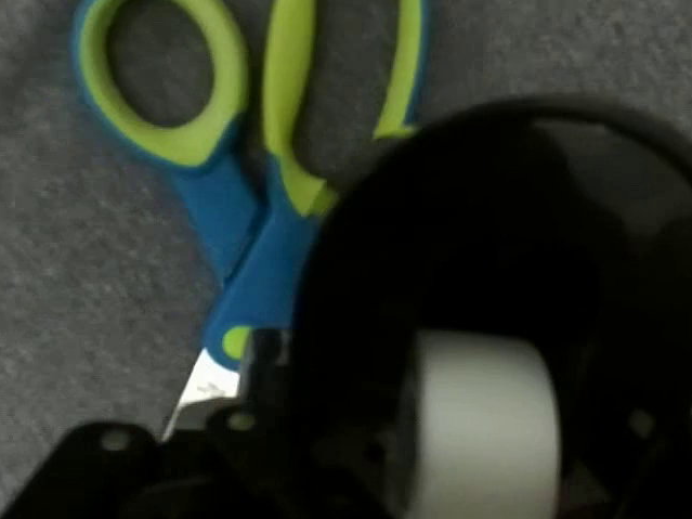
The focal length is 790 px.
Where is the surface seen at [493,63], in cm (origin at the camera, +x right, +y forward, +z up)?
(3.7, 20.6, 5.0)

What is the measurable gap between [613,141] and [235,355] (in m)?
0.13

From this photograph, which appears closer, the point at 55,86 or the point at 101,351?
the point at 55,86

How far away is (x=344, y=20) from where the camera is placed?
19.9 cm

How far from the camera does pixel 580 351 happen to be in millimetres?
126

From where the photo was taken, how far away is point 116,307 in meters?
0.21

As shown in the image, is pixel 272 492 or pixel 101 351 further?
pixel 101 351

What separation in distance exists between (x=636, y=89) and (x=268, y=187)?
9.8 centimetres

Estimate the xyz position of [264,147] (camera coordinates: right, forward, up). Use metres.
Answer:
(-0.021, 0.200, 0.028)

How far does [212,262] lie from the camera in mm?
204

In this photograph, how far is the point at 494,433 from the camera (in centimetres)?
11.7

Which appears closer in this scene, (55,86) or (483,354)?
(483,354)

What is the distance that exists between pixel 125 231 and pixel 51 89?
0.04 metres

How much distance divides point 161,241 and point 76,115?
39mm

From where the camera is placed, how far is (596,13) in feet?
0.68

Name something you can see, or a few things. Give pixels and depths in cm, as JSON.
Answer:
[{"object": "white roll", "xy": [488, 442], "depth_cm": 11.6}]

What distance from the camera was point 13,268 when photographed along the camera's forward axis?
0.21 metres

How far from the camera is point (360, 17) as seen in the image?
7.84 inches
